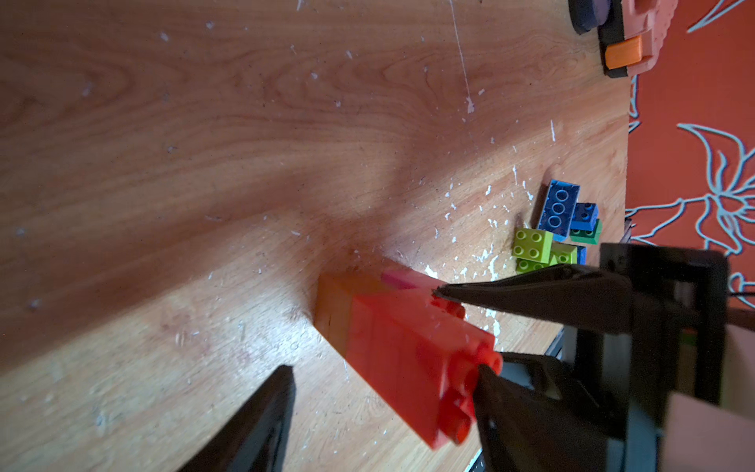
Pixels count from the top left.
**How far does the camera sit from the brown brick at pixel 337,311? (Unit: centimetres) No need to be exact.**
14 cm.

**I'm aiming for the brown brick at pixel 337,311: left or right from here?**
Left.

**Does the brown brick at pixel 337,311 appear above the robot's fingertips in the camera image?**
Yes.

